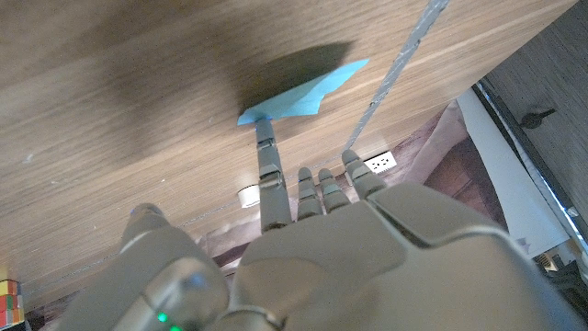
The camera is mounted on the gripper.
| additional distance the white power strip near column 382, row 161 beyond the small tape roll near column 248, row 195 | 10.6 in |
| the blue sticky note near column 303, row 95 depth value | 6.2 in |
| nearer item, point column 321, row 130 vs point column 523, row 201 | point column 321, row 130 |
